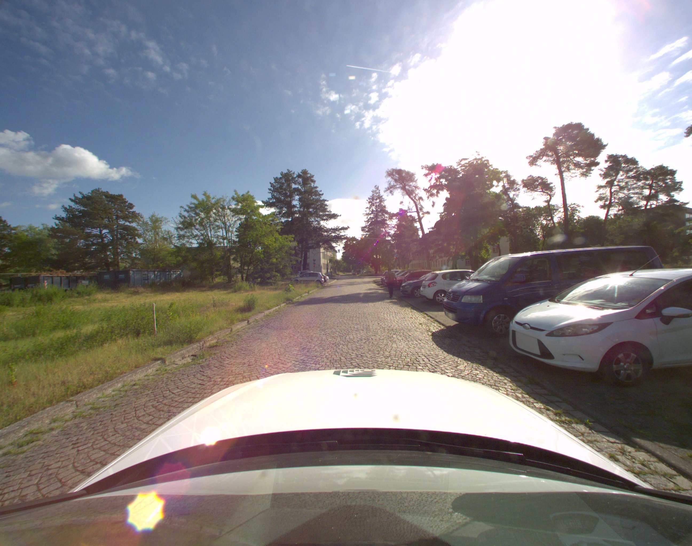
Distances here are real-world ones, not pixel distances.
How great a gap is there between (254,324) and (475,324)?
646cm

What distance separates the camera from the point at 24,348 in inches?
192

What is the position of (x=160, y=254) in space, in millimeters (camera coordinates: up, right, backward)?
(3403, -37809, -51420)

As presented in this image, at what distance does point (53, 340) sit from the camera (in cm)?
515

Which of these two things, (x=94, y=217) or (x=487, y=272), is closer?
(x=487, y=272)

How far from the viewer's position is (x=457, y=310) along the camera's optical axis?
6341 millimetres

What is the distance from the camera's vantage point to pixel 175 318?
7112 mm

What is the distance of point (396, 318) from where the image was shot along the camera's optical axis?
26.9 ft

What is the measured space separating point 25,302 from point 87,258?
49797mm

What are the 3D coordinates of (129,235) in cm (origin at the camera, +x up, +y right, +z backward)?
(699, -4317, -5045)

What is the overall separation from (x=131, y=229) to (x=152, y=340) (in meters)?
59.7

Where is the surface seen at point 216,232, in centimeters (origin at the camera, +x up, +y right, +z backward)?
(451, -1588, -3066)

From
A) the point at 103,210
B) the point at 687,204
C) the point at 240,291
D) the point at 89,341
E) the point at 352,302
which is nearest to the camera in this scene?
the point at 89,341

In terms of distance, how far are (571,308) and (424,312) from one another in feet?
18.7

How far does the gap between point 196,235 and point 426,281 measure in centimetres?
2380

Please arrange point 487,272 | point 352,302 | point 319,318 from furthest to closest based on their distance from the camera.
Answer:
point 352,302 → point 319,318 → point 487,272

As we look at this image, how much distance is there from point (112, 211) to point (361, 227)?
5561cm

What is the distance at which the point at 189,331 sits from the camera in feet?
19.7

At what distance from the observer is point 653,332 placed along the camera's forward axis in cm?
347

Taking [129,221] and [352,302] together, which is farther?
[129,221]

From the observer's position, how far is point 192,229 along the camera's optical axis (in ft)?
87.7

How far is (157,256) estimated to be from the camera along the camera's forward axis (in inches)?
2045

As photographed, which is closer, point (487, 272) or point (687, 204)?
point (487, 272)
